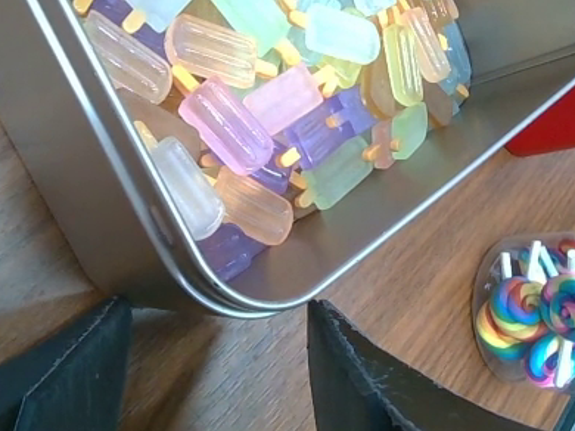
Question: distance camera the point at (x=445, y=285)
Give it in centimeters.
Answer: 23.0 centimetres

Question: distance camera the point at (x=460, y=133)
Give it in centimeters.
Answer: 19.7 centimetres

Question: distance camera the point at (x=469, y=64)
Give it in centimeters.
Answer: 22.9 centimetres

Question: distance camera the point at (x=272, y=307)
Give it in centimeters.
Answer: 11.6 centimetres

